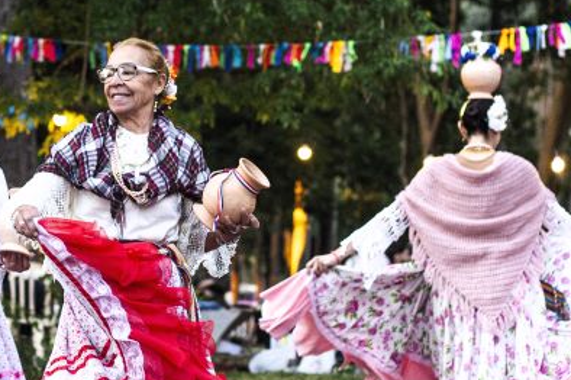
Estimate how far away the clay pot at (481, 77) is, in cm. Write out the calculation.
Edge pixels: (460, 77), (502, 77)
Actual span ≈ 20.6 cm
Span in pixels = 502 - 460 = 42 px
Focal length ≈ 1790 px
Distance from the camera = focal length × actual span / span in pixels = 1790 × 20.6 / 42 = 878.0 cm
